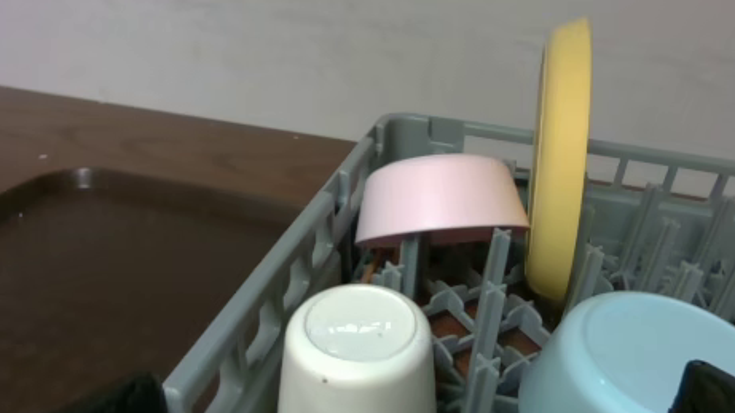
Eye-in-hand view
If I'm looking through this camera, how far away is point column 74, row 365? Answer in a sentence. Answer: Its depth is about 317 mm.
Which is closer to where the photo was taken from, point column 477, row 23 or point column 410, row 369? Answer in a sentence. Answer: Point column 410, row 369 is the nearer one.
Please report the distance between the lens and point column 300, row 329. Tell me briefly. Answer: Around 200 mm.
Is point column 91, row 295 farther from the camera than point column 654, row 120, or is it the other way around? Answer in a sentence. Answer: The farther one is point column 654, row 120.
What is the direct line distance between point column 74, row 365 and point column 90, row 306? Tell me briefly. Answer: Estimated: 56 mm.
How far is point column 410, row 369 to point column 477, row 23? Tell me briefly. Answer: About 441 mm apart.
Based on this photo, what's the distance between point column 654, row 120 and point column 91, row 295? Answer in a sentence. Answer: That's roughly 541 mm.
